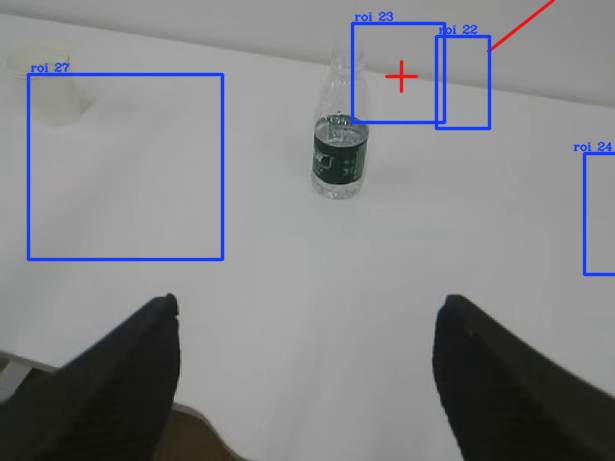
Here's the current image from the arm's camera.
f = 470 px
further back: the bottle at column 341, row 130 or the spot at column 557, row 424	The bottle at column 341, row 130
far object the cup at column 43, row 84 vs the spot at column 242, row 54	The spot at column 242, row 54
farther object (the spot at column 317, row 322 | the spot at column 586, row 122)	The spot at column 586, row 122
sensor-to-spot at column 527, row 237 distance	508 millimeters
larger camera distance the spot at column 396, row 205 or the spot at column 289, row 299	The spot at column 396, row 205
